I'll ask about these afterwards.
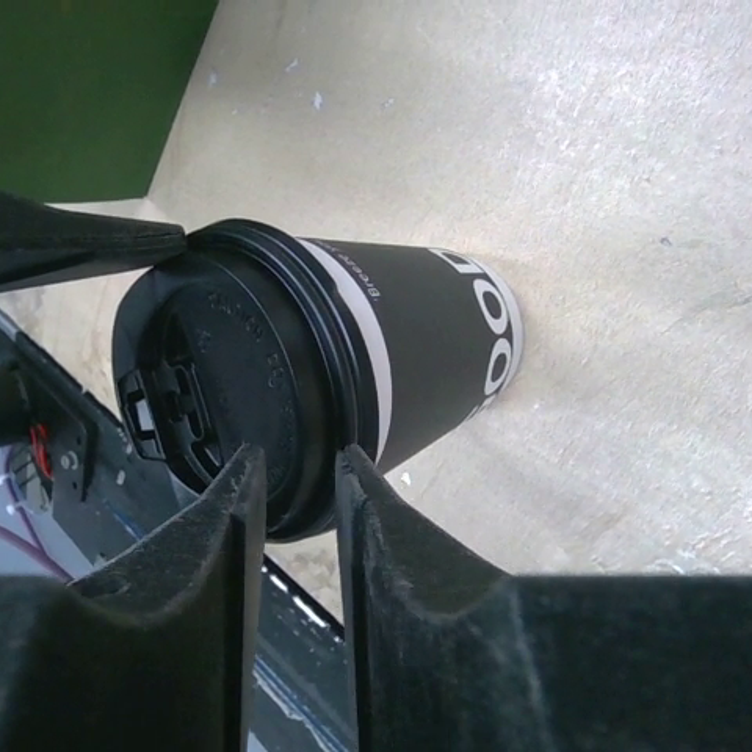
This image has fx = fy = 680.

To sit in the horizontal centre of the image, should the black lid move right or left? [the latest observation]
right
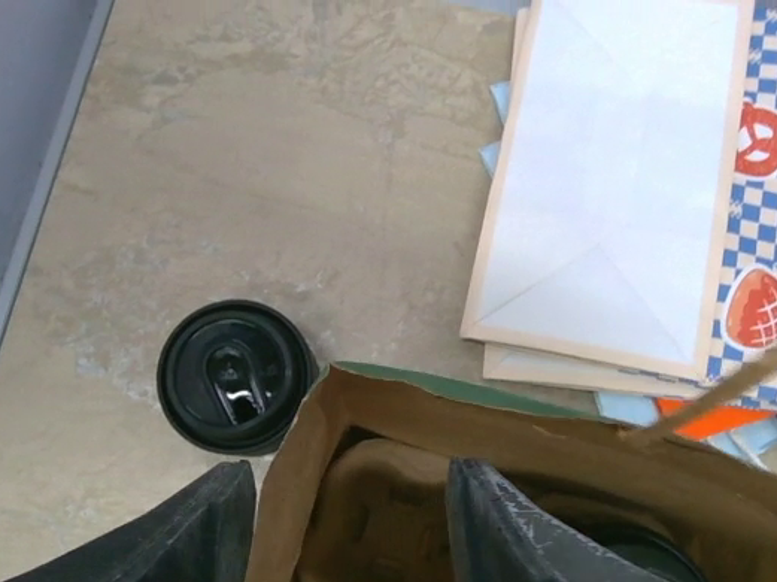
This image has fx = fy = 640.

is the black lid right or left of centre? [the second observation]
left
